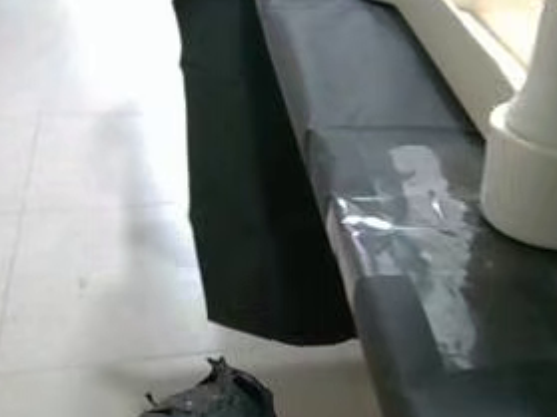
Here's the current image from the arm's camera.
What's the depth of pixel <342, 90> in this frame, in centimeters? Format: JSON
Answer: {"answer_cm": 42.2}
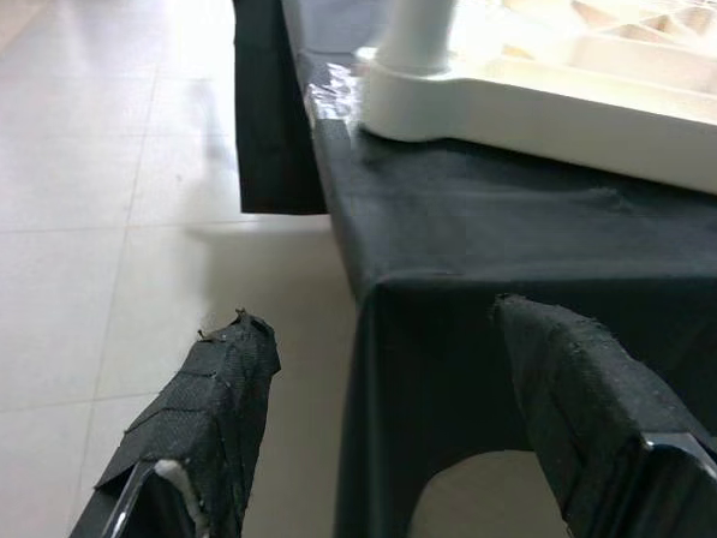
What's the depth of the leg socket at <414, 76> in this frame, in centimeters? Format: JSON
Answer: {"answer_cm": 24.9}
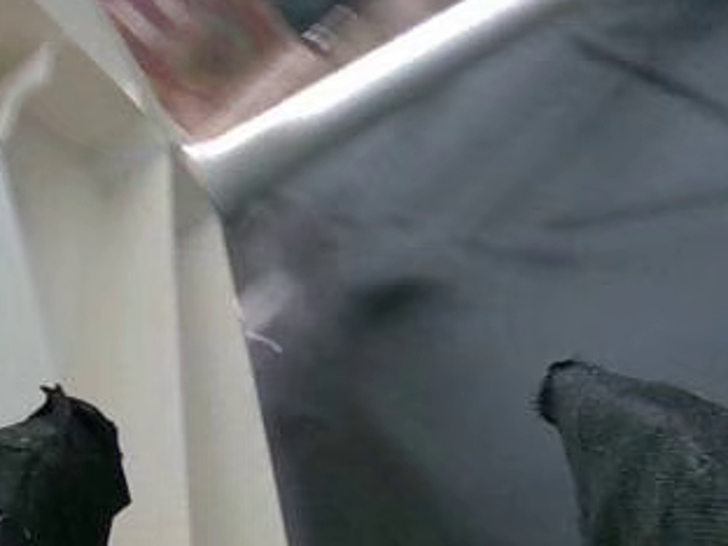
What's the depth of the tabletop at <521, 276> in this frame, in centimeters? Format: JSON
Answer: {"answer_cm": 43.0}
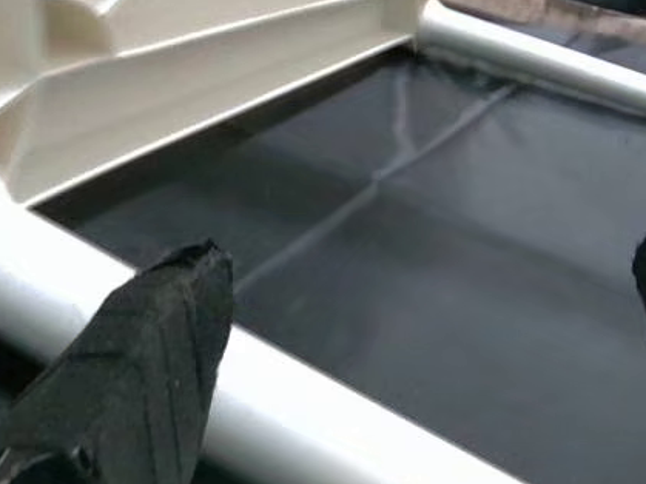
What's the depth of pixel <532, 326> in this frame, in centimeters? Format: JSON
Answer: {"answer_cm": 23.2}
